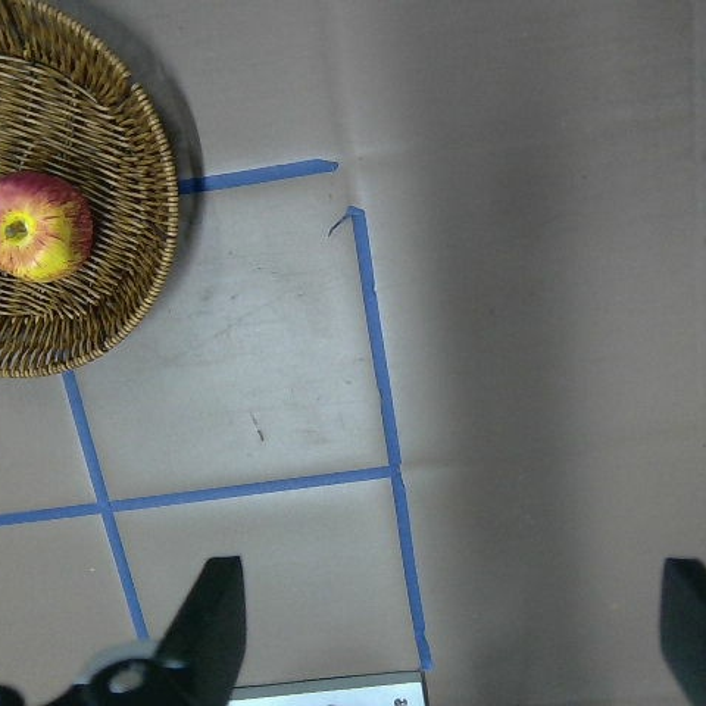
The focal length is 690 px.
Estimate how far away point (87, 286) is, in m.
0.501
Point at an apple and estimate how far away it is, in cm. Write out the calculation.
Position in the image: (30, 221)
Edges: (30, 171), (30, 280)
Apparent size = 280 - 171 = 109 px
True size ~ 6.8 cm
Depth = focal length * true size / apparent size = 690 * 6.8 / 109 = 43.0 cm
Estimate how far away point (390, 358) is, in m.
0.522
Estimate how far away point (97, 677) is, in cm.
10.1
